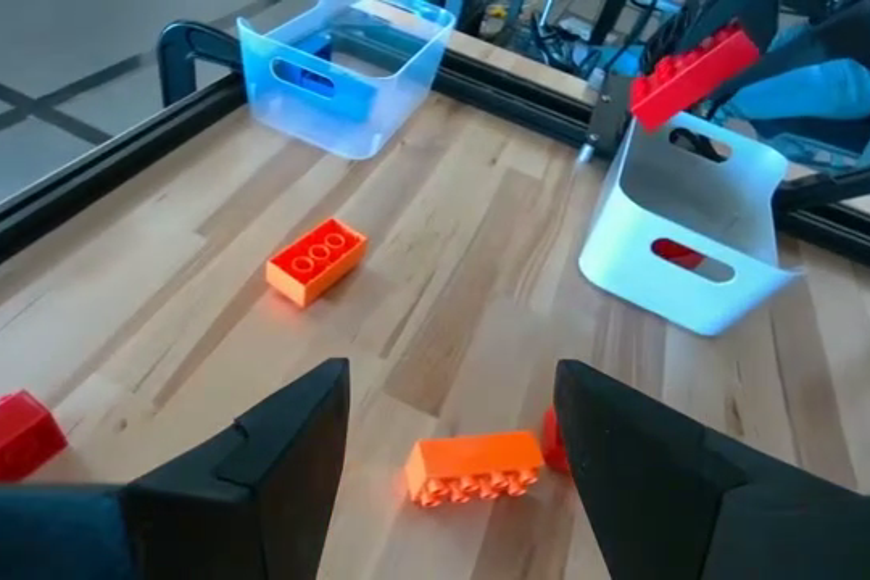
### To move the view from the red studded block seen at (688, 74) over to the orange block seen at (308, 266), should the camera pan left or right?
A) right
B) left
B

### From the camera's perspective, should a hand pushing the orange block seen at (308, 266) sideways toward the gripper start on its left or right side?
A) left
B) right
A

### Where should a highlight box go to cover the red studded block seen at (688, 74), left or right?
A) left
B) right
B

